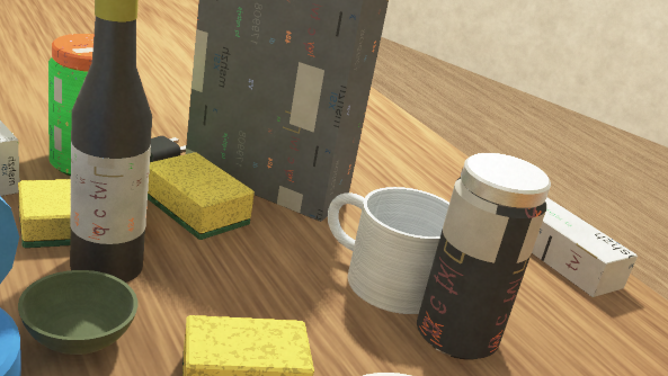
camera range to the mug at pixel (388,252) (mm):
632
distance from camera to the bowl at pixel (78,311) (mm):
572
d(the bowl at pixel (78,311), the mug at pixel (388,252)) (mm):
248
the sponge at pixel (199,195) range from camera (mm):
698
distance from camera to the jar at pixel (482,254) (mm):
564
